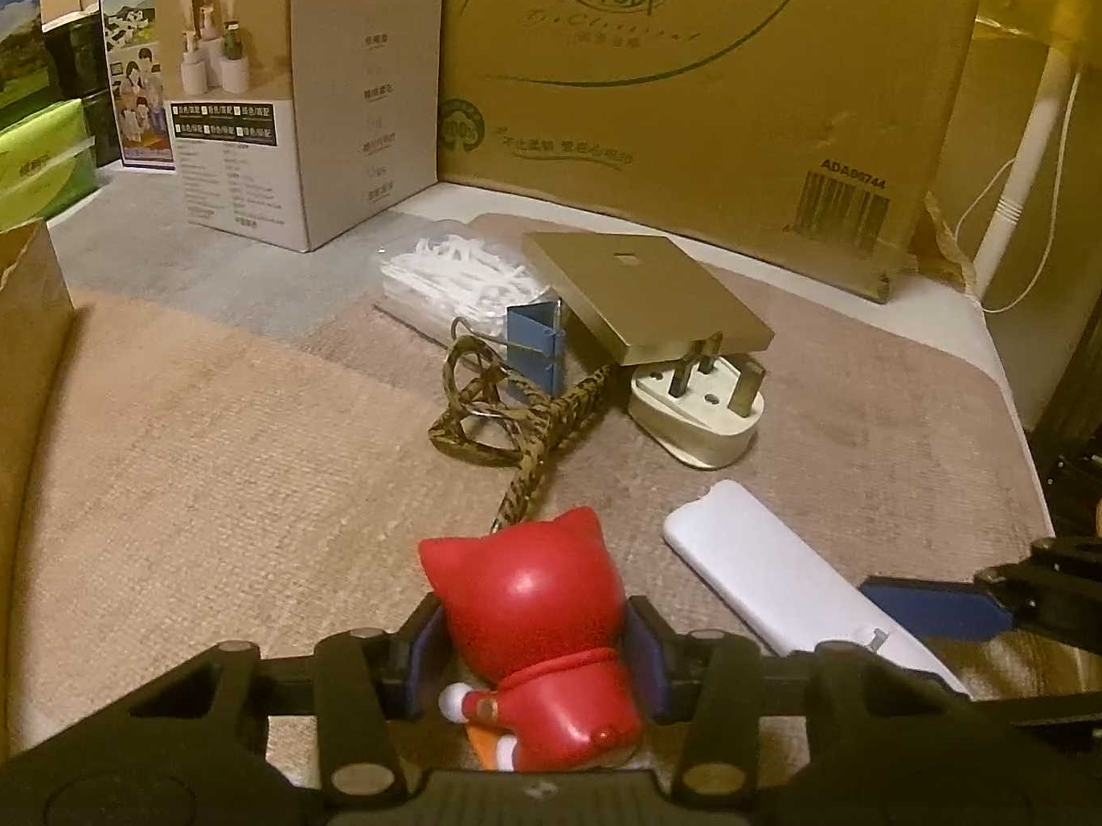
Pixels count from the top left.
Q1. If the gripper ignored the item closer to the image's bottom edge, which of the white plug or the long white remote would it pick?
A1. the white plug

Q2. Trimming the image from the top edge downward, which of the white plug or the long white remote stays visible longer?
A2. the long white remote

Q3. In photo terms, if a rope tied to the long white remote is pulled leftwards, does the long white remote move away from the centre or toward the centre?
A3. toward the centre

